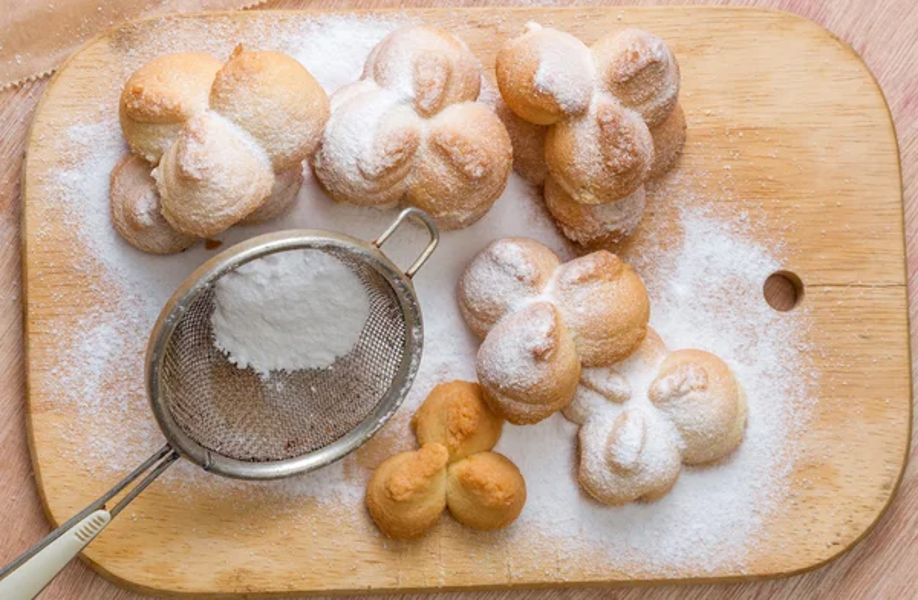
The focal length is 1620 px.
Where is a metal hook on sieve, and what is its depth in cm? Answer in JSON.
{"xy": [423, 222], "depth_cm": 69.2}
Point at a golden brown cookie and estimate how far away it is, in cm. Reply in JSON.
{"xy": [416, 132], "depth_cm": 66.8}
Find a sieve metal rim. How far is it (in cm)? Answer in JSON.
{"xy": [256, 253], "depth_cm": 64.3}
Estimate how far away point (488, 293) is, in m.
0.687
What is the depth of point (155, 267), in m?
0.699
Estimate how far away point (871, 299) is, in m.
0.724
